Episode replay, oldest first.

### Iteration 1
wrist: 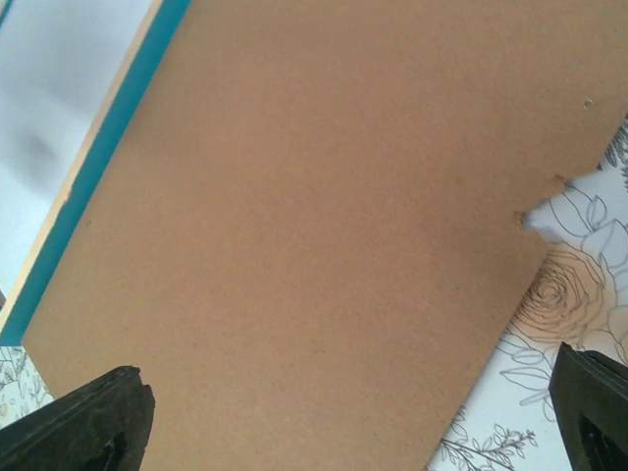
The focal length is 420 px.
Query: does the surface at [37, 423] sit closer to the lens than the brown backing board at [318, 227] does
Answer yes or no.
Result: yes

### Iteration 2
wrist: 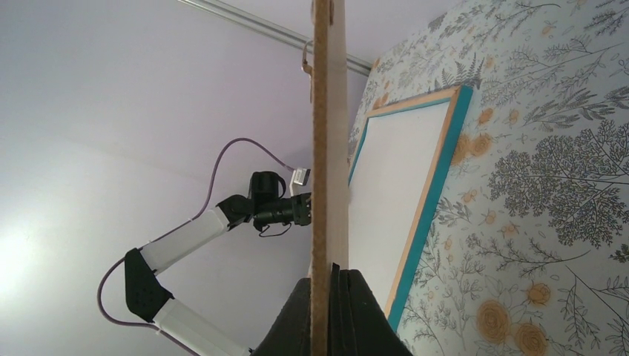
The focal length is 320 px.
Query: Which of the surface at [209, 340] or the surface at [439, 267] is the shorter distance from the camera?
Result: the surface at [439, 267]

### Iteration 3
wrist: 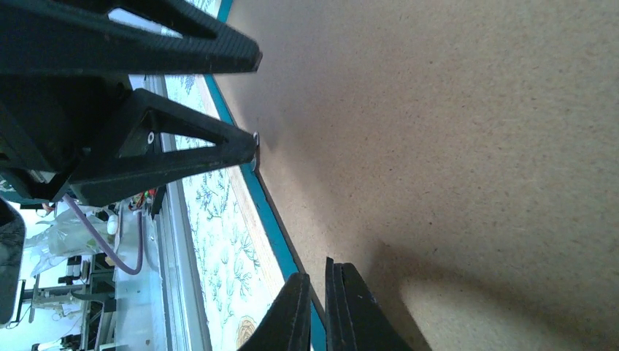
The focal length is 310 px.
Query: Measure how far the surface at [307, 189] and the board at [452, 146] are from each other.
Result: approx. 6.7 cm
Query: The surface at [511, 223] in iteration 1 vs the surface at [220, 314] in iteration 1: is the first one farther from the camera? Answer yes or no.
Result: no

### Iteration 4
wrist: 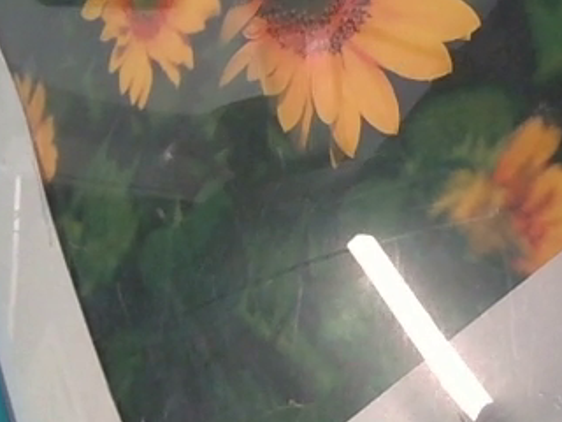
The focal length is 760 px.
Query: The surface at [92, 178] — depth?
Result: approx. 21.8 cm
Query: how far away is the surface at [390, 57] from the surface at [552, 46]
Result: approx. 3.4 cm
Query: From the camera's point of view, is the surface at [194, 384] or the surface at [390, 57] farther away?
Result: the surface at [194, 384]
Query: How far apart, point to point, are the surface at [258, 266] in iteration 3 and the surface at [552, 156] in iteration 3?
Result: approx. 15.8 cm
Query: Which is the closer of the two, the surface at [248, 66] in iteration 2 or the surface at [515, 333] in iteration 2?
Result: the surface at [515, 333] in iteration 2
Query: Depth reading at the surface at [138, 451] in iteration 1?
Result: approx. 9.3 cm
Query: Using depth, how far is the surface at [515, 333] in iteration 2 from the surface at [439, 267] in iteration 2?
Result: approx. 12.1 cm
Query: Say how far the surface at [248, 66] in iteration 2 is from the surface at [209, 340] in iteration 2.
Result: approx. 66.7 cm
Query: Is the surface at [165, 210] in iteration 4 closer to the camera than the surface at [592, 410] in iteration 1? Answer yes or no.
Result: no
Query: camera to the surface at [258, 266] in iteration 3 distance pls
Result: approx. 18.7 cm
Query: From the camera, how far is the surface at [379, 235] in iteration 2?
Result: approx. 57.1 cm
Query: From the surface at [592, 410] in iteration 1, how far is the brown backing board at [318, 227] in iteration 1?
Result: approx. 15.2 cm
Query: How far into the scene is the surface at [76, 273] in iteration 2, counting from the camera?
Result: approx. 80.9 cm
